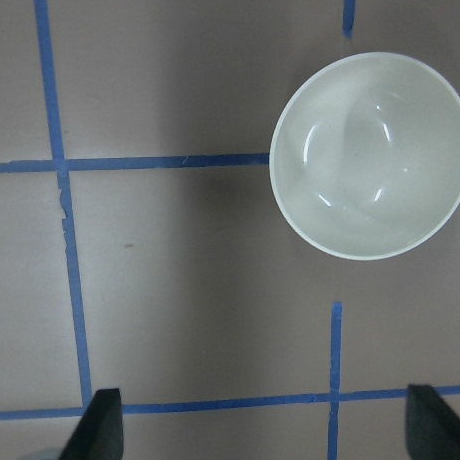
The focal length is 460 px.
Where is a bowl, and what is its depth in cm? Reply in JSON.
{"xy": [372, 153], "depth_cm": 40.0}
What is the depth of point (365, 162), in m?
0.402
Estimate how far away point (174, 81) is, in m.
0.381
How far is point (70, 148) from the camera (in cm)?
38.8
